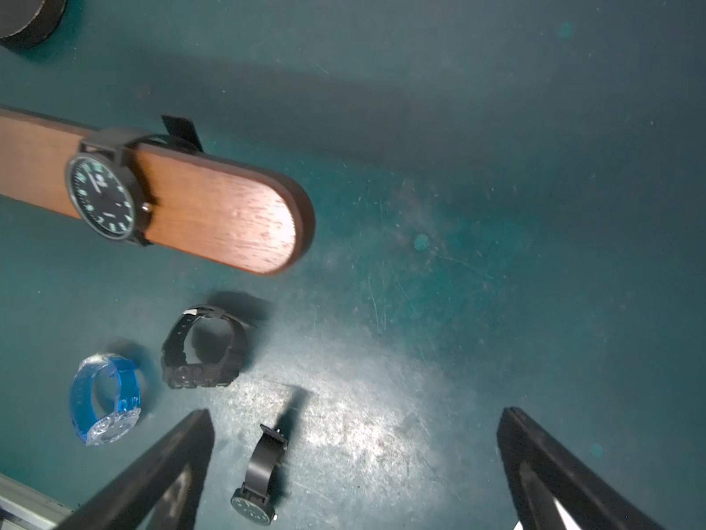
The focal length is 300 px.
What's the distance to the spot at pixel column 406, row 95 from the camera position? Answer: 28.7 centimeters
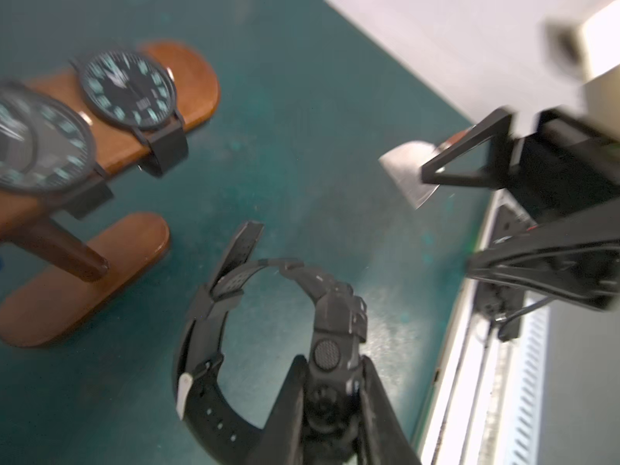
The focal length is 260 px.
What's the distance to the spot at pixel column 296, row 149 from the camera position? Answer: 34.7 centimeters
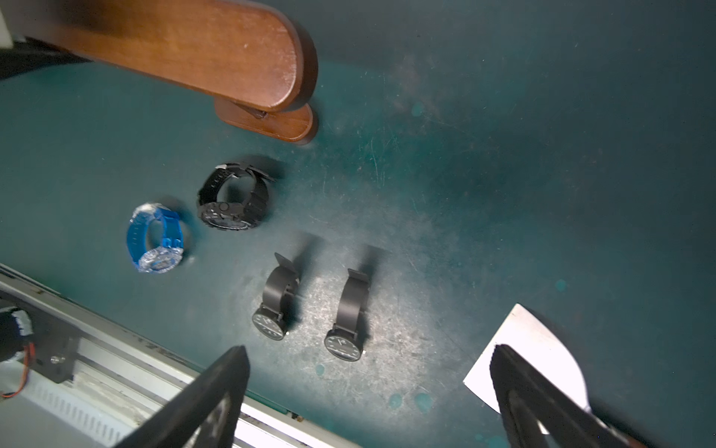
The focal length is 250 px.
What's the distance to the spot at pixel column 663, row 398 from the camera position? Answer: 22.2 centimeters
